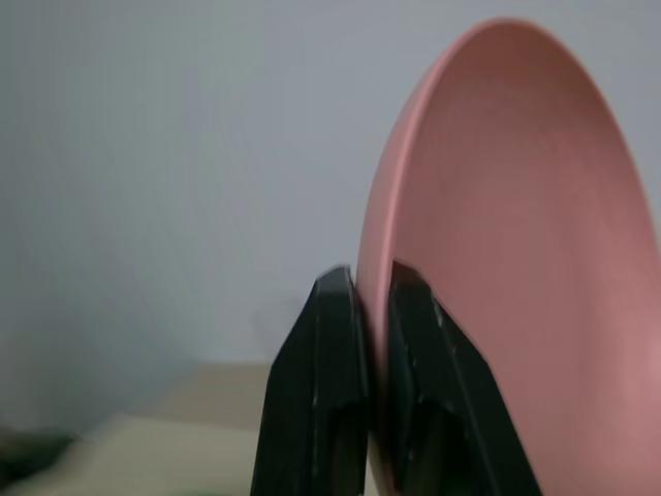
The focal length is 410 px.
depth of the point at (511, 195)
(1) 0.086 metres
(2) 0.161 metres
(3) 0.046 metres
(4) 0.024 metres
(2) 0.161 metres

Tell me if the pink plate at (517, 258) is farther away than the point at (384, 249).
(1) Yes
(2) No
(1) Yes

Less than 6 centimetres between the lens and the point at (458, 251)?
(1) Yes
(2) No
(2) No

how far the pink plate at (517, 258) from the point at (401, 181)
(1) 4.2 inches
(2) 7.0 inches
(1) 4.2 inches

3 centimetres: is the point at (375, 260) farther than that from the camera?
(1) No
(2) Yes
(2) Yes

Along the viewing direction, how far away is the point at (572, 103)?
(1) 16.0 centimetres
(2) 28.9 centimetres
(1) 16.0 centimetres

